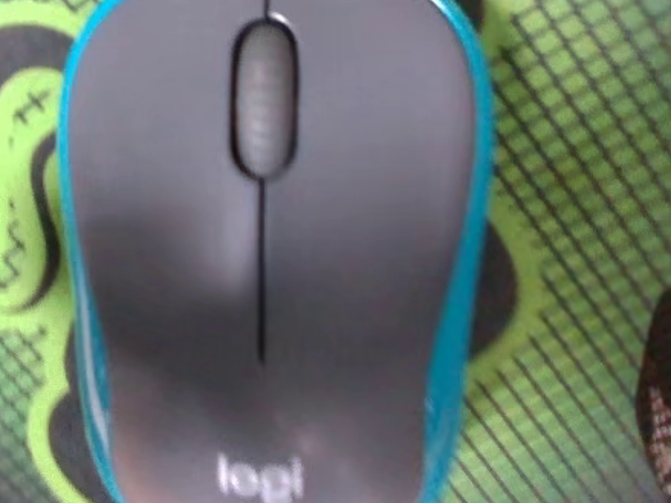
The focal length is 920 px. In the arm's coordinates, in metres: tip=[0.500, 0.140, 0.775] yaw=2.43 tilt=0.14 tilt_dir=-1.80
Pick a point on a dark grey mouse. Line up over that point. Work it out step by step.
Dark grey mouse: pixel (269, 233)
Spot straight below the gripper: (249, 370)
Error right in the image ~ 0.002 m
Error up in the image ~ 0.022 m
Image right, in the arm's axes = (cos(yaw), sin(yaw)) = (cos(2.43), sin(2.43)) = (-0.757, 0.653)
Image up, in the arm's axes = (-sin(yaw), cos(yaw)) = (-0.653, -0.757)
Move = error right * image right + error up * image up = 0.002 * (-0.757, 0.653) + 0.022 * (-0.653, -0.757) = (-0.016, -0.015) m
New position = tip + move = (0.500, 0.140) + (-0.016, -0.015) = (0.484, 0.125) m
Length of the move = sqrt((-0.016)**2 + (-0.015)**2) = 0.022 m
Lined up before moving (within 0.02 m)? 0.022 >= 0.02, so no
